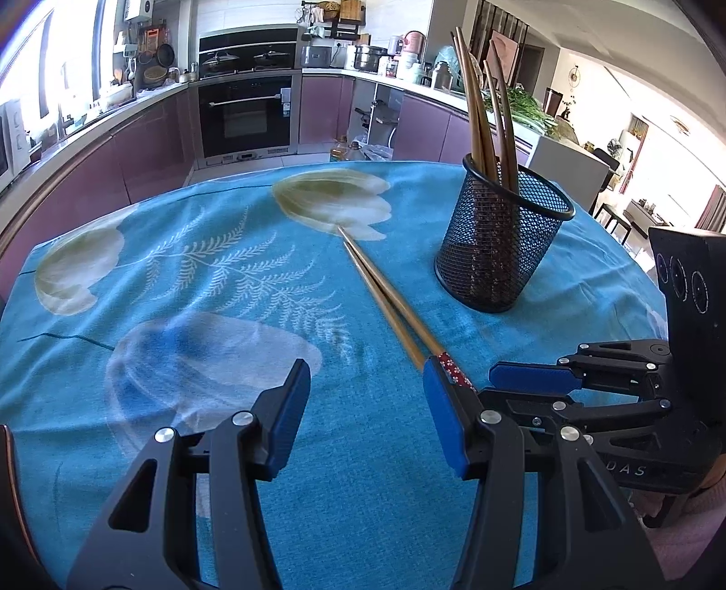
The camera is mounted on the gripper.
Find the real distance, not the image one, between pixel (184, 149) and pixel (294, 468). Round it. Say it as you would aloud.

Two hundred thirty-five centimetres.

Distance of pixel (268, 121) from the lens? Round it. Say it as you would aloud.

One hundred eighty-seven centimetres.

Tell me which of pixel (464, 125) and pixel (296, 144) is more distant from the lens.

Pixel (296, 144).

I'd like the distance from the camera to pixel (347, 473). Round it. Say it as you would aloud.

Twelve centimetres.

Along the viewing direction, how far away is pixel (370, 493)? Round it. Say it as you would aloud.

Eleven centimetres.

What's the camera-distance offset of pixel (184, 149) beyond pixel (294, 468)? Round it. Say it as you would aloud.

One hundred fifty centimetres.

